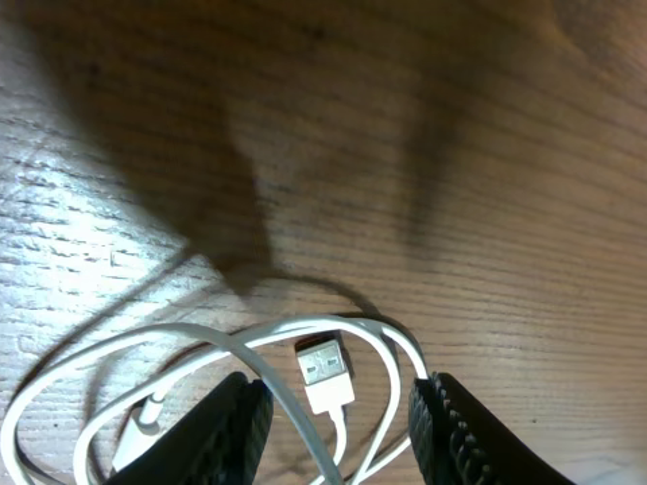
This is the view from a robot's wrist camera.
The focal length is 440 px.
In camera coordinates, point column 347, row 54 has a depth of 3.2 inches.
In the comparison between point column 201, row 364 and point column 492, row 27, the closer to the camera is point column 492, row 27.
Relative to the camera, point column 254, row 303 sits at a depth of 4.3 inches.
